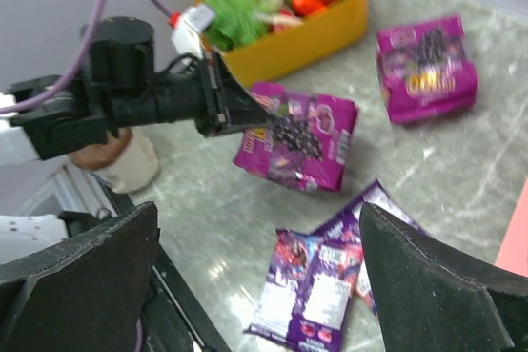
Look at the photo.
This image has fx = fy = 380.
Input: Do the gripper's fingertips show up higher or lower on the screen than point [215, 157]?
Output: The gripper's fingertips are lower in the shot.
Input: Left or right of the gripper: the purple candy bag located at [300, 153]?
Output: Relative to my fingers, the purple candy bag located at [300, 153] is on my right.
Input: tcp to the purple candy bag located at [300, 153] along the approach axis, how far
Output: Looking down the gripper's axis, the fingertips are behind the purple candy bag located at [300, 153] by 0.260 metres.
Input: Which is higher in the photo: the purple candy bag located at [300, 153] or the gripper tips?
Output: The purple candy bag located at [300, 153] is higher in the photo.
